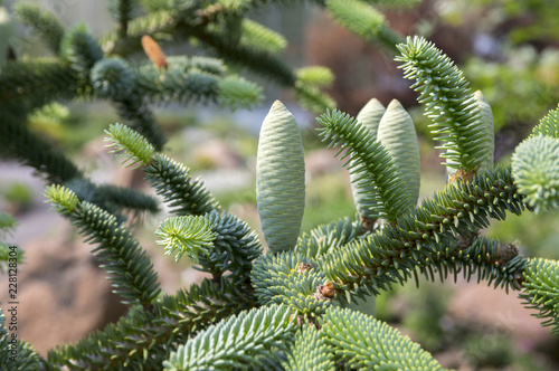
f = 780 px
Distance of the pale green cone at (280, 179) from the lens (millimetres)? -> I'd say 575 mm.
how far away is the fir branch at (427, 239) from pixel (378, 157)
In millimetres, please. -> About 68 mm, straight-line.
What's the camera depth reading for pixel (76, 67) (millimetres)? -> Approximately 825 mm.
Distance of pixel (76, 67) relative to the pale green cone at (280, 179) (millimetres)? -> That's roughly 352 mm.
Compute the depth of the fir branch at (427, 239) in camera coordinates. In millimetres, please. -> I'd estimate 548 mm.
